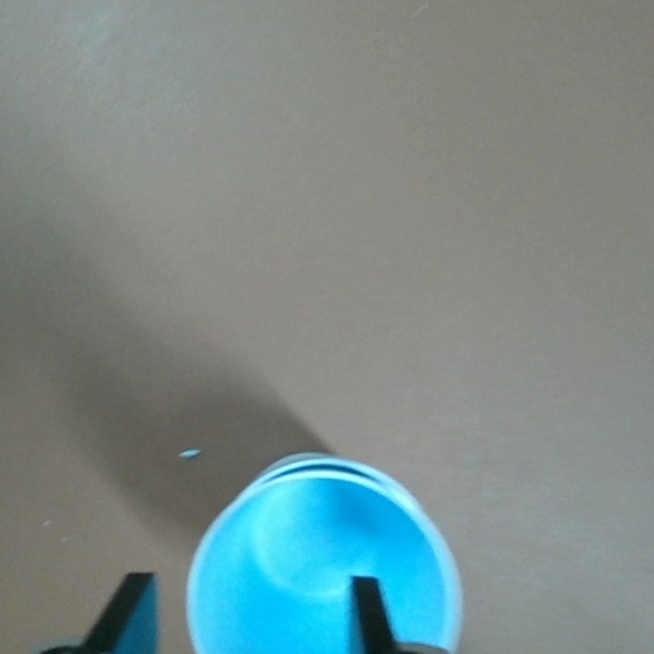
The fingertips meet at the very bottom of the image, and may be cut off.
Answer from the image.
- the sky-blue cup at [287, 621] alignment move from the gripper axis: 8 millimetres right; 45 millimetres down
